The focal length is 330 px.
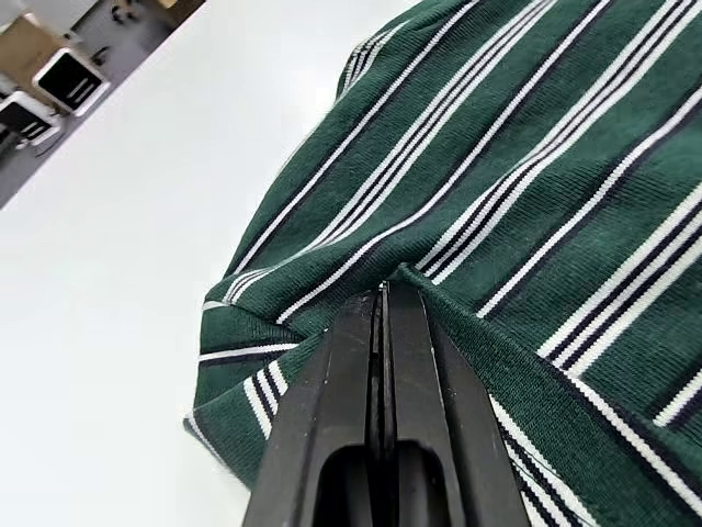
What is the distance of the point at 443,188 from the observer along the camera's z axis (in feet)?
0.384

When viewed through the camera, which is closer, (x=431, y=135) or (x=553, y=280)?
(x=553, y=280)

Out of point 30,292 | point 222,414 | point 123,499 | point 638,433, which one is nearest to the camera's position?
point 638,433

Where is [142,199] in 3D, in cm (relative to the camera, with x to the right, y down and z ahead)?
(-13.9, -5.3, 21.0)

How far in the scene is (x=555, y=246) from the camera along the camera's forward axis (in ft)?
0.294

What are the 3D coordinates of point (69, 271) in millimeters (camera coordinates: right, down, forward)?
(-186, -8, 212)

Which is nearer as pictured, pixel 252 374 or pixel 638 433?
pixel 638 433

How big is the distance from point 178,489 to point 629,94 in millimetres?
204

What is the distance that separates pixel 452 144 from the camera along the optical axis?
0.122m

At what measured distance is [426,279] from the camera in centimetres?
10.0

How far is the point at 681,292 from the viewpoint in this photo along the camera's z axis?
0.255 ft

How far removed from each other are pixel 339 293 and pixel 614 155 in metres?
0.087

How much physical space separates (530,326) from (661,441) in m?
0.034

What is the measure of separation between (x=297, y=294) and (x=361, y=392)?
0.053m

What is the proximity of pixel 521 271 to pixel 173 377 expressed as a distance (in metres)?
0.144

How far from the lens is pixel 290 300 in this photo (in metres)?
0.107

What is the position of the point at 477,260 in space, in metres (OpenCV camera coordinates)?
(0.034, -0.007, 0.098)

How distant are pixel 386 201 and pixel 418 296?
0.171 feet

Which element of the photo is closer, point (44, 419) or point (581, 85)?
point (581, 85)

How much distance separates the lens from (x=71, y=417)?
0.541 feet

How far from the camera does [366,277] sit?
0.335ft

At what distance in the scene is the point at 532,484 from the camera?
0.244 ft

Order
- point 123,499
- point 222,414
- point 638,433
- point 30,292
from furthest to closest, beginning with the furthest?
point 30,292
point 123,499
point 222,414
point 638,433
